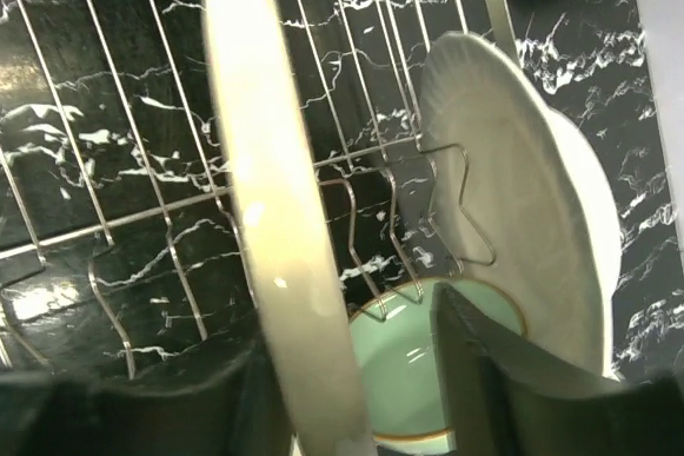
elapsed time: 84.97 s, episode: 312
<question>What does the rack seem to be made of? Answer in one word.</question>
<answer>Metal</answer>
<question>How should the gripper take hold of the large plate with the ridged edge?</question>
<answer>Gently, by its rim</answer>
<question>left/right distance from the fingertips to the pale green bowl at x=406, y=384
In millimeters, please.</question>
<answer>right: 19 mm</answer>
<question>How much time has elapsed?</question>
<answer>84.97 s</answer>
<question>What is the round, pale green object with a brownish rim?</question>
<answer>It looks like a bowl.</answer>
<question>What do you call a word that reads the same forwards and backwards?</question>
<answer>A palindrome</answer>
<question>Tell me whether the jaws would still fall short of the white plate at x=525, y=213 once pushed 45 mm along their axis.</question>
<answer>yes</answer>
